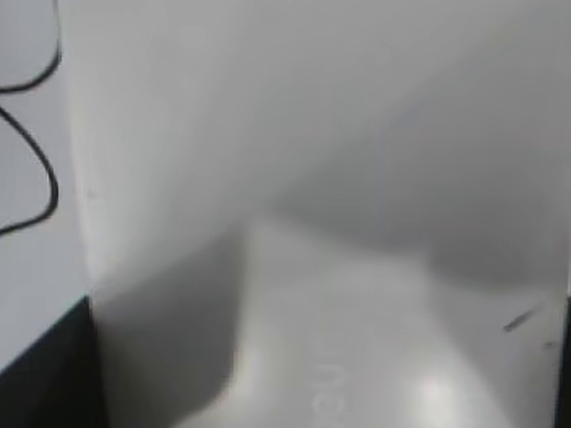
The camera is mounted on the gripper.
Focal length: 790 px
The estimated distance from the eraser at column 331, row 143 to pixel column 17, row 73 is 12 cm.
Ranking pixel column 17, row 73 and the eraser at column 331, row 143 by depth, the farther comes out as pixel column 17, row 73.
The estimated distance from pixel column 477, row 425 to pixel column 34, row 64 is 13 cm.
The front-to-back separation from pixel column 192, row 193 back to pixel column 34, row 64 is 9 cm.
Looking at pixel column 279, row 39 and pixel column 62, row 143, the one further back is pixel column 62, row 143.
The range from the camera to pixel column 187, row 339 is 10 cm.
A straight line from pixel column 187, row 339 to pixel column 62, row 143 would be 10 cm long.
